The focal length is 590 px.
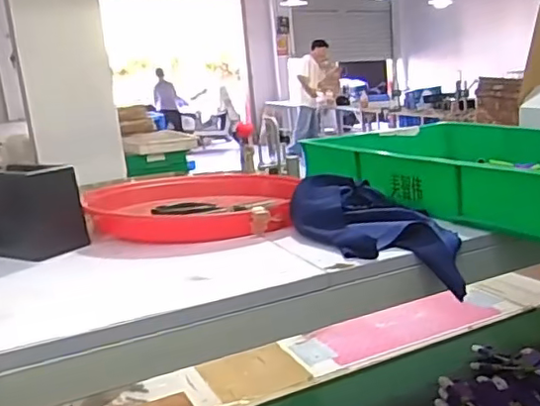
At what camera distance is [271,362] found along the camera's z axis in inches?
46.17

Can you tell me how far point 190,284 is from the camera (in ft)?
1.94

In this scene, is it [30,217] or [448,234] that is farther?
[30,217]

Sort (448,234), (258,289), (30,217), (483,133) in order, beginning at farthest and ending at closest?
(483,133), (30,217), (448,234), (258,289)

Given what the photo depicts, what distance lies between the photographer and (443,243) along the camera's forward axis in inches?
24.92

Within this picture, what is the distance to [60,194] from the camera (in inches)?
28.89

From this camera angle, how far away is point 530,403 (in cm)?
91.3

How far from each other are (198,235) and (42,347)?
27.4cm

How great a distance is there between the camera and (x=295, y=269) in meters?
0.60

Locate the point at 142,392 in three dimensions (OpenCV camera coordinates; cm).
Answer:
(-22.7, 35.2, 113.8)

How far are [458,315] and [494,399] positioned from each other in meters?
0.42

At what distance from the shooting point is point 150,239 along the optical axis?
0.76 meters

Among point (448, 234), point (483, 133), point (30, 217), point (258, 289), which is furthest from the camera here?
point (483, 133)

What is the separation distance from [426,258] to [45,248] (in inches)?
17.09

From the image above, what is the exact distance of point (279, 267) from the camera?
2.006 feet

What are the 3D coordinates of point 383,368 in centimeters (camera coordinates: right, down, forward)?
(21.6, 31.5, 109.6)

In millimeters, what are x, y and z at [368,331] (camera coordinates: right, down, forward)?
(223, 289, 1303)

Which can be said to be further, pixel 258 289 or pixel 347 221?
pixel 347 221

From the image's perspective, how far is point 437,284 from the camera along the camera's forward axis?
61.5 centimetres

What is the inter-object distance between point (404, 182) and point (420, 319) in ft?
2.09

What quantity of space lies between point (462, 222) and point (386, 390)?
18.26 inches

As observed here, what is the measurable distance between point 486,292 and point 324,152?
70.9 centimetres

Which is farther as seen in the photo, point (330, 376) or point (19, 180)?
point (330, 376)
